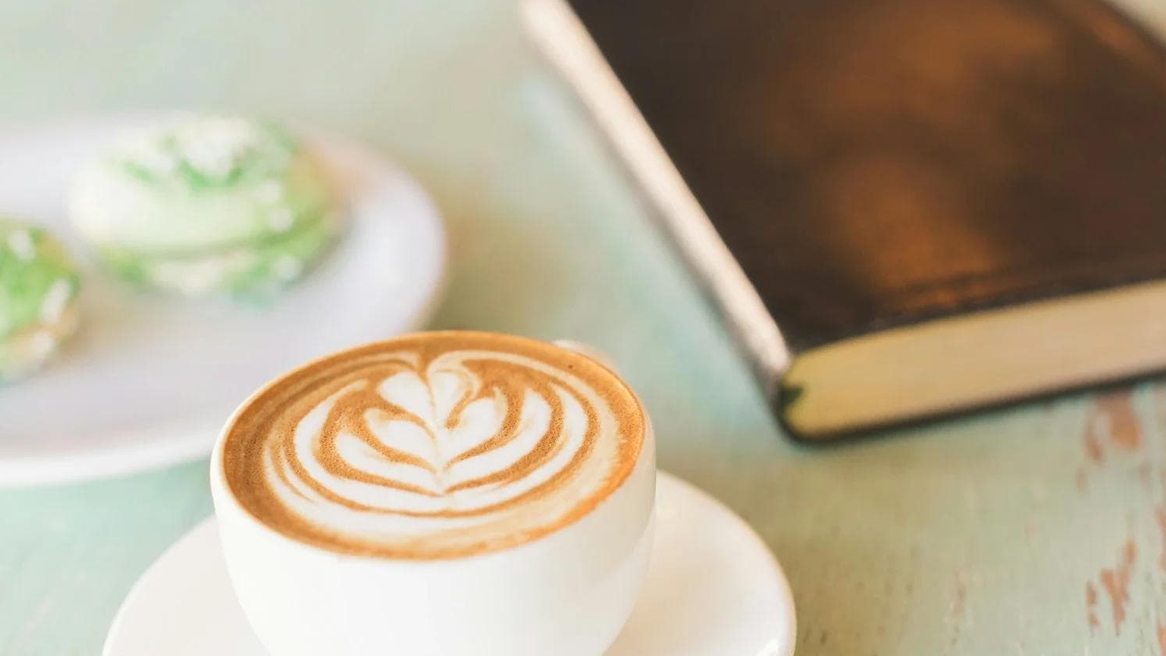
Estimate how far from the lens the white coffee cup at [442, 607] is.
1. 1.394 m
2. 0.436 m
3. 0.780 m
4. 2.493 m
2
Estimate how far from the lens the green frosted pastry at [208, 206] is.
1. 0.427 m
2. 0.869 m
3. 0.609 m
3
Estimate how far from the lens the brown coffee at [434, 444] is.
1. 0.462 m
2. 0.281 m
1
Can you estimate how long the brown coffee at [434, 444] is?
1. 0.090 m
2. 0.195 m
1
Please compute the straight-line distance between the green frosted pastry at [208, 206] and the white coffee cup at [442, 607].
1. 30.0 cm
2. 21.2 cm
2
